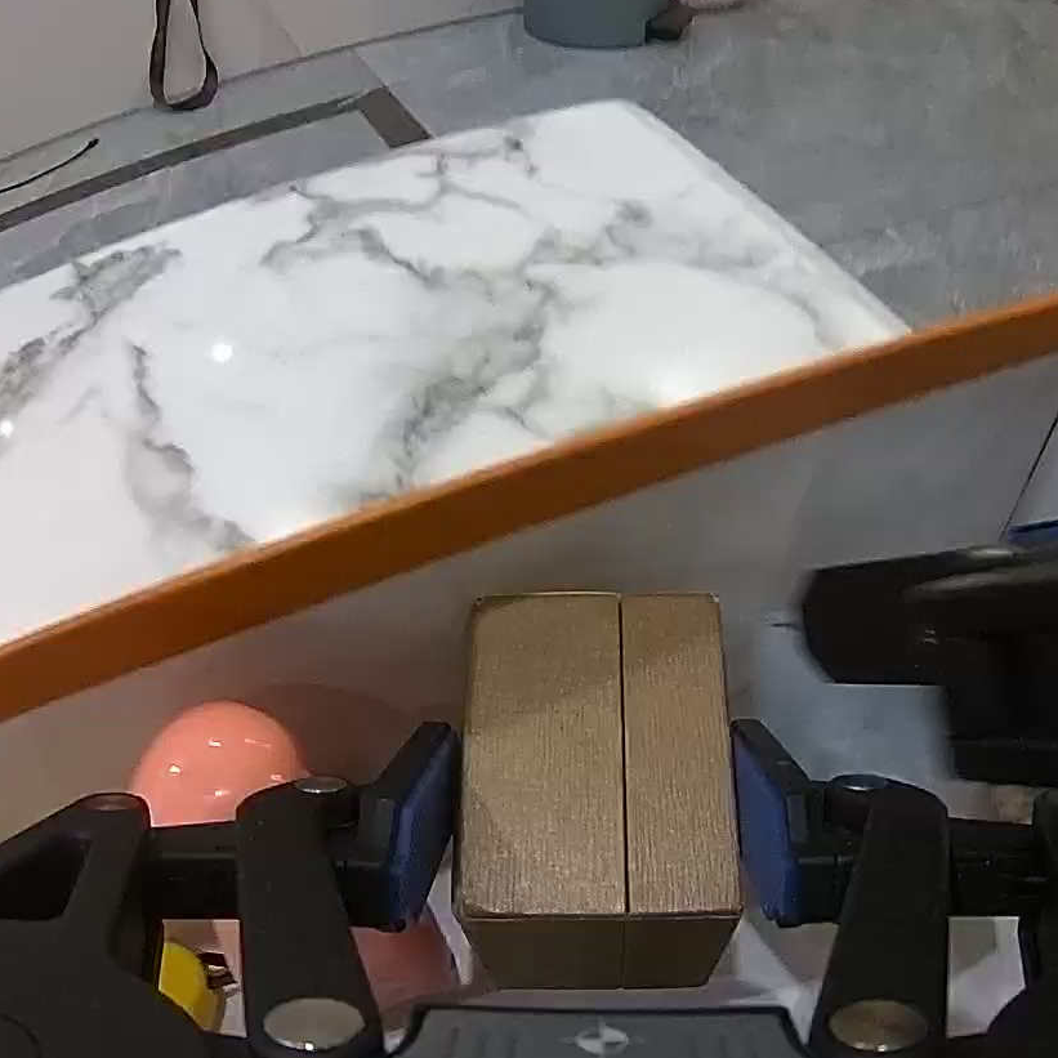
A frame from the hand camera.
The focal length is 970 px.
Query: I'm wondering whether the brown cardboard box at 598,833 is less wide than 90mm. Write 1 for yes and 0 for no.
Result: 1
